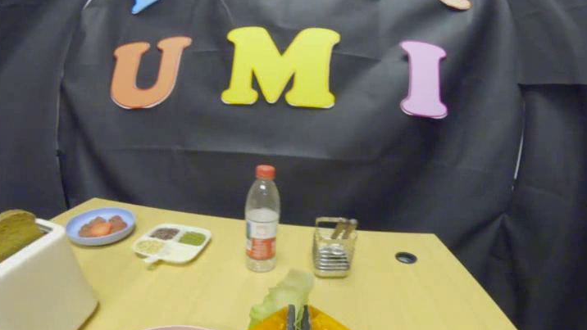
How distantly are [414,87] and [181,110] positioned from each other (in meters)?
0.78

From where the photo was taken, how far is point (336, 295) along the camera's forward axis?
41.9 cm

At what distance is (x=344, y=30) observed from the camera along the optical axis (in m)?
0.77

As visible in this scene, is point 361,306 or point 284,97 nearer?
point 361,306

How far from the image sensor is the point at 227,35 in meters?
0.79

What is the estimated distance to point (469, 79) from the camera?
75.1cm

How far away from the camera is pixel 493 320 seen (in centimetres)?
29.2

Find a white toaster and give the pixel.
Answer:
[29,296]

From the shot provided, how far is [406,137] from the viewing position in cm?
81.1

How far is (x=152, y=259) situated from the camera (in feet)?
1.52

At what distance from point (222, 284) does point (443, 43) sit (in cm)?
105.7

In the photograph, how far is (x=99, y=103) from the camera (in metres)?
0.78

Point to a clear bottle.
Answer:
(262,221)

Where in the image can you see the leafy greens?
[285,291]

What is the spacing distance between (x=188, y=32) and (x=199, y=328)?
1.00 metres

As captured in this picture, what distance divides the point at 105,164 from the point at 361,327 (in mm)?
1021

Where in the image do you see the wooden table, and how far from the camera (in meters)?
(434,319), 0.331 meters

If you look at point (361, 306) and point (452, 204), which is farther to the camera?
point (452, 204)

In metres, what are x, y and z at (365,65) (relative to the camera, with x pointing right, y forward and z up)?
(0.226, 0.787, 0.379)

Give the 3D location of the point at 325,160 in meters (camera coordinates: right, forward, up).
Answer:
(0.103, 0.839, 0.019)

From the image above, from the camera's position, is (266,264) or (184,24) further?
(184,24)

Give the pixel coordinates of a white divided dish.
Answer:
[173,244]

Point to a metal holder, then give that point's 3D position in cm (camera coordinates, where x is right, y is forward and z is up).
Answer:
[335, 250], at (8.2, 48.5, -19.2)
